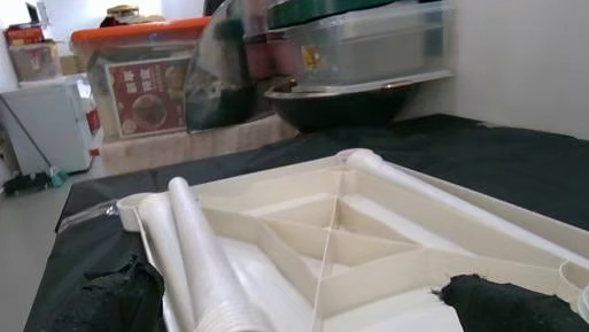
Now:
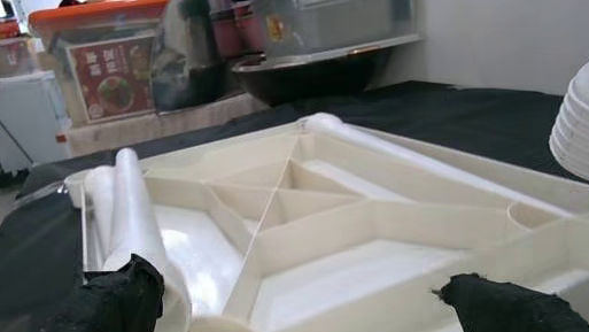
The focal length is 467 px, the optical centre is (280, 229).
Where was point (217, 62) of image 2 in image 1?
[248, 84]
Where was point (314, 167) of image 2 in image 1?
[358, 205]
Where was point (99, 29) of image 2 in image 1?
[137, 49]
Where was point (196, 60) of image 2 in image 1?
[228, 81]
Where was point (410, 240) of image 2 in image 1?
hidden
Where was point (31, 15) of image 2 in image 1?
[73, 32]
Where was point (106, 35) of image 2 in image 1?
[144, 54]
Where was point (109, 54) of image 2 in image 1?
[146, 73]
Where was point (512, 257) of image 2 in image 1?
hidden
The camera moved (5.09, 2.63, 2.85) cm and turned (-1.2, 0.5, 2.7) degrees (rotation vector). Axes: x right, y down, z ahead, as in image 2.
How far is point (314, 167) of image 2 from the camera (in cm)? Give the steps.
Match in image 1: (358, 205)
Lens distortion: small
Without the rotation = (358, 205) rotated by (1.2, -0.5, -2.7) degrees = (352, 192)
Parallax in x = 352 − 314 = 38 px
Pixels from centre = 352 − 280 = 72 px
Depth = (focal length × move right − pixels from centre × move ahead) ÷ parallax = (467 × 5.09 − 72 × 2.85) ÷ 38 = (2377.03 − 205.2) ÷ 38 = 2171.83 ÷ 38 = 57.2 cm
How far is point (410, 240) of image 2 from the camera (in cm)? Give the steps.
Match in image 1: hidden, so can't triangulate
Depth ≈ 37.4 cm
